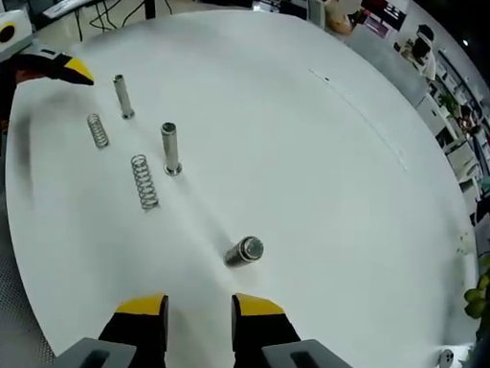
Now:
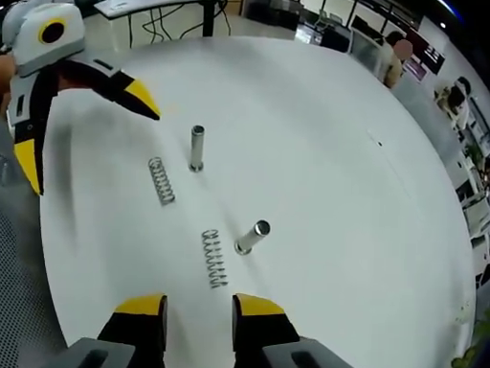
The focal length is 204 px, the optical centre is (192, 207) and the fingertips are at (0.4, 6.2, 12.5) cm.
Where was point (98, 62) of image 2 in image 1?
[44, 51]
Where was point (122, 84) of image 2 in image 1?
[63, 63]
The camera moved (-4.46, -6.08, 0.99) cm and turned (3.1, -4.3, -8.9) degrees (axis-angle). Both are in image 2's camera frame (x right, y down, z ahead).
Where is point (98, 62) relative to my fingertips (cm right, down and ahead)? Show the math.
Match in image 1: (44, 51)
Lens distortion: too large to triangulate
Depth by eye ≈ 15.3 cm
Right of the camera ≈ -9.7 cm
Down from the camera ≈ -14.9 cm
Offset = (right, down, depth) − fingertips = (-9.7, -14.9, 15.3) − (0.4, 6.2, 12.5) = (-10.1, -21.1, 2.8) cm
Between the fingers? no
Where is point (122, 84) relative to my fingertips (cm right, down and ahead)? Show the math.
Match in image 1: (63, 63)
Lens distortion: too large to triangulate
Depth by eye ≈ 16.5 cm
Right of the camera ≈ -6.8 cm
Down from the camera ≈ -12.1 cm
Offset = (right, down, depth) − fingertips = (-6.8, -12.1, 16.5) − (0.4, 6.2, 12.5) = (-7.2, -18.3, 4.0) cm
Between the fingers? no
